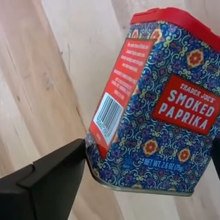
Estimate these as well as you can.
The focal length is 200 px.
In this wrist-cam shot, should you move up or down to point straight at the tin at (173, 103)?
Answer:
up
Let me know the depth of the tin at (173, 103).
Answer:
8.8 cm
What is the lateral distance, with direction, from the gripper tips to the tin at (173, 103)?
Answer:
right by 0.8 cm
